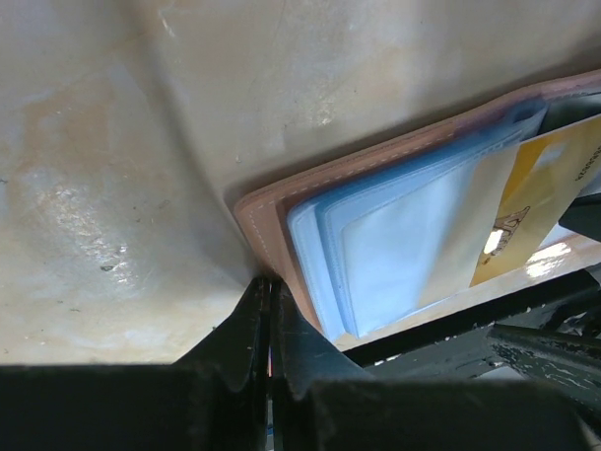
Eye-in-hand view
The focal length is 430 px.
From the tips of the fingers, how far is it to the tan cover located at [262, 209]? 46 mm.
